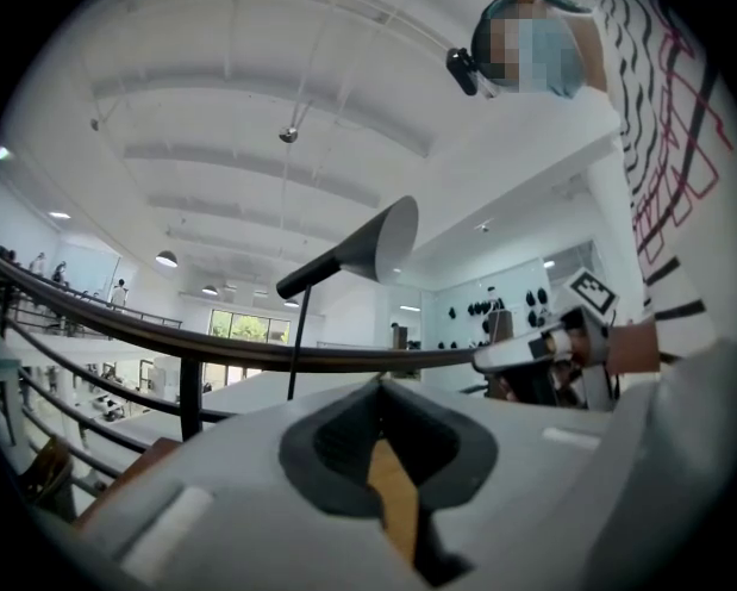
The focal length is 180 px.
> Distance of the spot at pixel x=408, y=240 from the lens? No need to be exact.
1 foot
> What's the camera depth reading for the spot at pixel x=457, y=191? No need to be exact.
6 feet
> How far away from the viewer does the spot at pixel x=300, y=247 sit? No need to be exact.
17 feet
> Checking: how far is the spot at pixel x=364, y=316 from my camera right now? No need to be exact.
13 feet
> From the camera, how far is the spot at pixel x=442, y=313? No need to be exact.
14 feet
